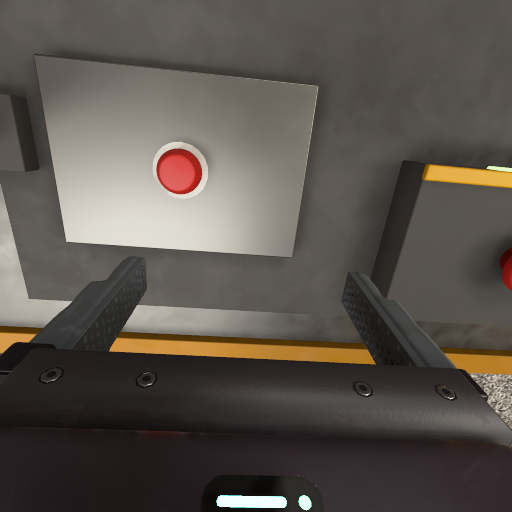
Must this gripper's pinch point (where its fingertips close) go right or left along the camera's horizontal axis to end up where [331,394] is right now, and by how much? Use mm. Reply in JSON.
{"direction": "right", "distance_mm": 22}

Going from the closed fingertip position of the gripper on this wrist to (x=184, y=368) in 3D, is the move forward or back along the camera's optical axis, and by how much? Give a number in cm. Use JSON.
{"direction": "back", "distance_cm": 9.3}

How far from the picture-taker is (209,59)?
0.920ft

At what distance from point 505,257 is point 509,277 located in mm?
33

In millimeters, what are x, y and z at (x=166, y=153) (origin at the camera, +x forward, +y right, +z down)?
(277, -85, -98)

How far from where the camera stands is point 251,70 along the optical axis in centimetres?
28.5

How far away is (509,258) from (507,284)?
0.093 feet

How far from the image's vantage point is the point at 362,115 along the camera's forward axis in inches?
12.00

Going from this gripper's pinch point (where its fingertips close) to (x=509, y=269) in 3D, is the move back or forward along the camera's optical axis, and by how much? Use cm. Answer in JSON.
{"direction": "forward", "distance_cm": 13.2}

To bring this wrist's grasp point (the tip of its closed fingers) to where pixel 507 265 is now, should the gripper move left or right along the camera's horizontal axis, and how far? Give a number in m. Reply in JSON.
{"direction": "right", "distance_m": 0.263}

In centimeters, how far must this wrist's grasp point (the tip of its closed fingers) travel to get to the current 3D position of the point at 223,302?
23.2

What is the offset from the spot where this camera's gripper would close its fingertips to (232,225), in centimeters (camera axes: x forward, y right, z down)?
(16.2, -2.2, -4.8)

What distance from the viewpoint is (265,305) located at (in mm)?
391

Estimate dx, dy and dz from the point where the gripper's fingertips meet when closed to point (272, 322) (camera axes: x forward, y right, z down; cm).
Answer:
(24.2, 2.8, 7.9)

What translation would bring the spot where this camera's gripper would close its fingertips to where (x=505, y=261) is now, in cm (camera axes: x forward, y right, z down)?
(15.5, 27.8, -0.8)

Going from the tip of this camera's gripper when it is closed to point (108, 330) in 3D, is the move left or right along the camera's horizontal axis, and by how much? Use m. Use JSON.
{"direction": "left", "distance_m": 0.054}

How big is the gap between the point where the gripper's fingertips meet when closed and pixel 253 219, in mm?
169

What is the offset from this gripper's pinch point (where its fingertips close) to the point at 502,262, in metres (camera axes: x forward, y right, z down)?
(0.158, 0.278, -0.006)

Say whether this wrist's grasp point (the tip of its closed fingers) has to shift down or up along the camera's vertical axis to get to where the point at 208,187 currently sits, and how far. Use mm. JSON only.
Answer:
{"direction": "up", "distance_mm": 86}

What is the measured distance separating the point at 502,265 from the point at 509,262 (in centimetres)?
3.1
